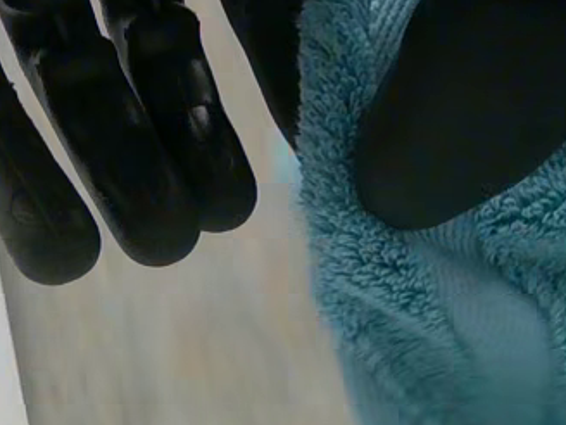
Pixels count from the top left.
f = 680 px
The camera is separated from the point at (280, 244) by 64 cm.
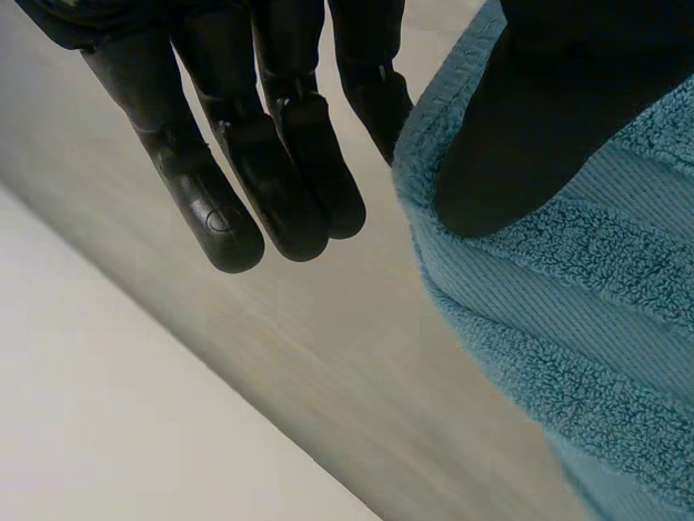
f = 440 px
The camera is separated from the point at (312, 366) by 57 cm.
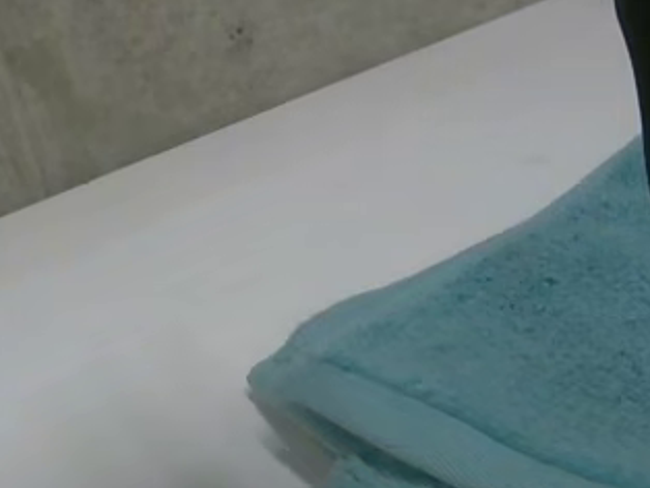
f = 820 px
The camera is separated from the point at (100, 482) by 34 cm.
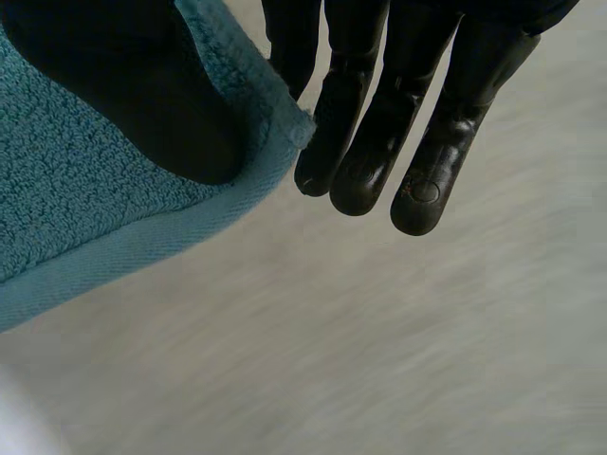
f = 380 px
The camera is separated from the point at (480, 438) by 64 cm.
